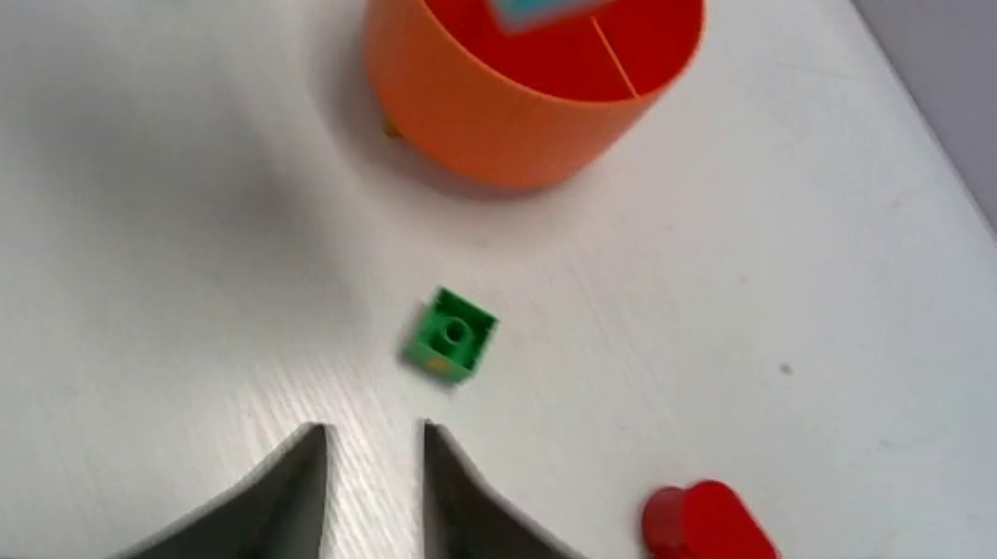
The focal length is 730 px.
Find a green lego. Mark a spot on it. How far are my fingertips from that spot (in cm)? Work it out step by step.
Where the fingertips would meet: at (373, 441), depth ~ 14.9 cm
Green lego: at (447, 345), depth ~ 33.3 cm
Forward = object depth - fingertip depth = 33.3 - 14.9 = 18.4 cm
Right of the fingertips ~ 2.6 cm
Down from the fingertips ~ -2.4 cm
Straight-line distance = sqrt(forward**2 + right**2 + down**2) = sqrt(18.4**2 + 2.6**2 + (-2.4)**2) = 18.7 cm
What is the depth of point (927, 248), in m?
0.46
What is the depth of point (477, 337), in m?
0.34
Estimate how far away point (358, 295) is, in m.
0.35
